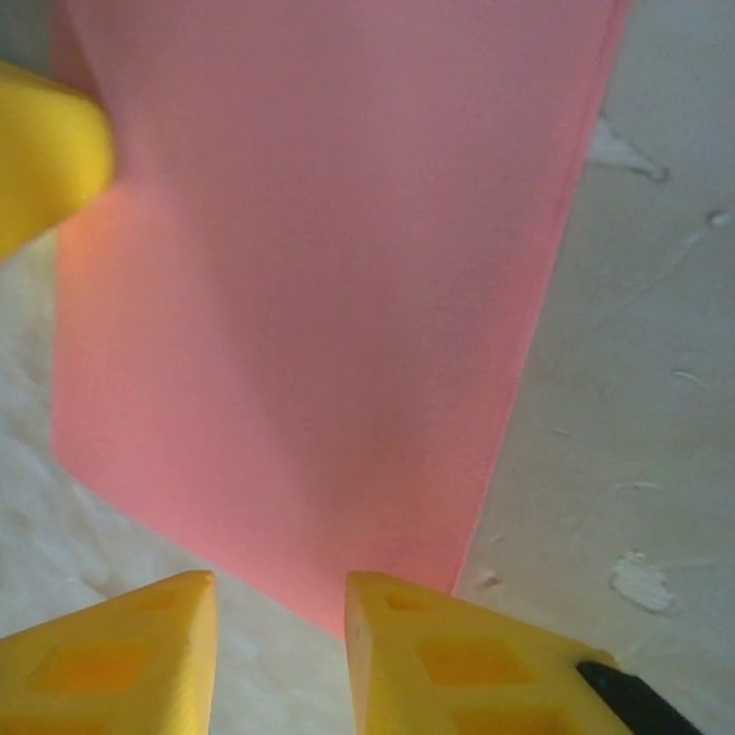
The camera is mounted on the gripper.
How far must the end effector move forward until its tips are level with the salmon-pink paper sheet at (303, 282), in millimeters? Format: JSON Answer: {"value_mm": 24}
